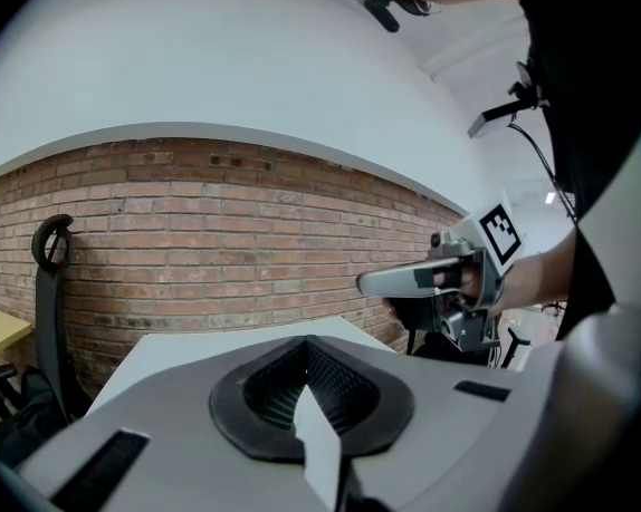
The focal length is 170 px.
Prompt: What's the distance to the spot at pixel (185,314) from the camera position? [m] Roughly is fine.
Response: 0.45 m from the camera.

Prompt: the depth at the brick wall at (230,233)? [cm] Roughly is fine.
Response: 52 cm from the camera.

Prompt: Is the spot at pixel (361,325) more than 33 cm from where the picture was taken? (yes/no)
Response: yes

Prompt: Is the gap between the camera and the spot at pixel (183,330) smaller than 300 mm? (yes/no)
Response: no

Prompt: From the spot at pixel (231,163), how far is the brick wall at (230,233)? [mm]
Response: 250 mm or so.

